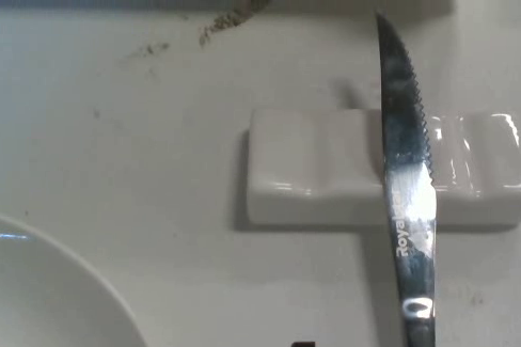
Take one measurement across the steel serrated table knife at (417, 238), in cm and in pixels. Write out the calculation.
True size ≈ 1.5 cm
Endpoints: (391, 242), (435, 237)
Size in the image = √((435 − 391)² + (242 − 237)²) = 44 px
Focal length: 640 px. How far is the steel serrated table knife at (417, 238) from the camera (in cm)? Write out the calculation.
Distance = focal length × true size / size in the image = 640 × 1.5 / 44 = 21.8 cm
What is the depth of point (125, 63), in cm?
25.6
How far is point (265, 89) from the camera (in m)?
0.26
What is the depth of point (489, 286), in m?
0.23
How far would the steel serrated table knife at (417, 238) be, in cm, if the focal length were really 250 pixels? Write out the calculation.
Distance = focal length × true size / size in the image = 250 × 1.5 / 44 = 8.5 cm
